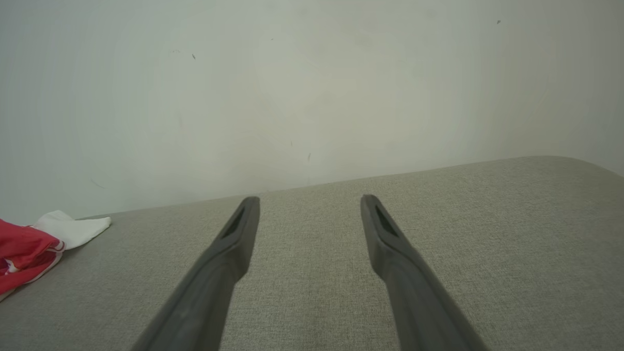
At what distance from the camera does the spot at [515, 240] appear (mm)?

roughly 220mm

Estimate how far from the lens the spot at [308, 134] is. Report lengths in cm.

roughly 52.0cm

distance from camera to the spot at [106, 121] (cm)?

roughly 55.5cm

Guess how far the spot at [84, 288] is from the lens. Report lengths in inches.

roughly 10.7in

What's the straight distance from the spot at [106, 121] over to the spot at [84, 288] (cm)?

roughly 42.5cm

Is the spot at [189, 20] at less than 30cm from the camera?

no

